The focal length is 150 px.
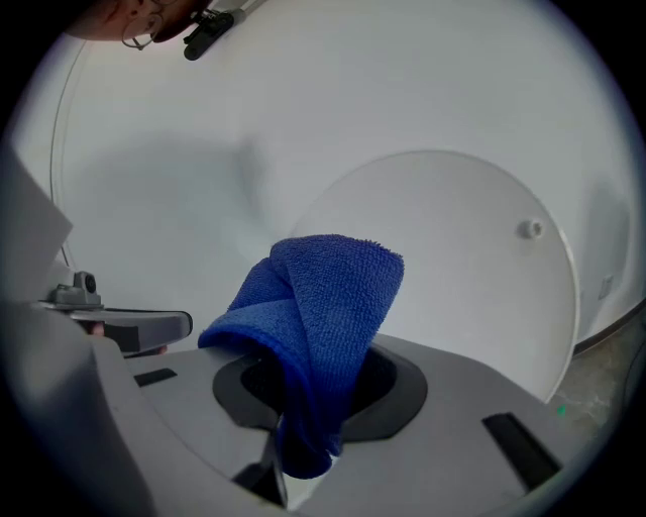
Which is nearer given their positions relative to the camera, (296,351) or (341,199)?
(296,351)

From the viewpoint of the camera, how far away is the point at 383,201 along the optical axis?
1.295ft

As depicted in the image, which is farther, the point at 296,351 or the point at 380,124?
the point at 380,124

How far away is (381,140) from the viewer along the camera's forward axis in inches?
13.51

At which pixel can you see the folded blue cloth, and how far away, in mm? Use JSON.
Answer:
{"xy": [328, 304], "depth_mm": 76}

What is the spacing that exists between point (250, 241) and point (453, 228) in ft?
2.400

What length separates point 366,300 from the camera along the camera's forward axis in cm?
7.0

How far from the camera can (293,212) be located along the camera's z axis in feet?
1.763

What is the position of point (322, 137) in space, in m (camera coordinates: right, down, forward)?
(-0.002, -0.371, 0.408)

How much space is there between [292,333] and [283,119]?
66.6 centimetres

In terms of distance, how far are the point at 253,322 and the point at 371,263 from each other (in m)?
0.067

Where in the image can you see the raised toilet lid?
(474, 243)

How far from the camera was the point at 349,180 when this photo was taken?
41.7 centimetres

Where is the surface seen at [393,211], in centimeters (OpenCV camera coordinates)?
(19.4, -12.3, 39.1)

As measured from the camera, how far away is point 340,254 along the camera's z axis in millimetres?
82

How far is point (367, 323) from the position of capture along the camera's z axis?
0.226 ft

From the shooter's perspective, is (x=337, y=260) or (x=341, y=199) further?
(x=341, y=199)

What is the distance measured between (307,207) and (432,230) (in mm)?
392

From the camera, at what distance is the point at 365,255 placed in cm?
7.5
